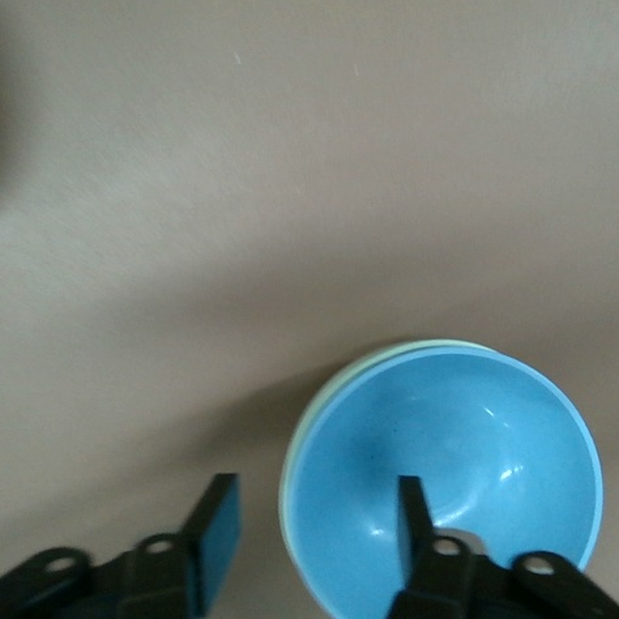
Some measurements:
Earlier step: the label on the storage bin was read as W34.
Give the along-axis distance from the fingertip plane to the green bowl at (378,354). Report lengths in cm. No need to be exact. 7 cm
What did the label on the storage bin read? The storage bin's label read W34.
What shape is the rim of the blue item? Round, like a circle.
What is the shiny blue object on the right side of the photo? It is a bowl.
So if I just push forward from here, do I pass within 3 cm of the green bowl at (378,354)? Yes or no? no
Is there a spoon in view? No, there isn't.
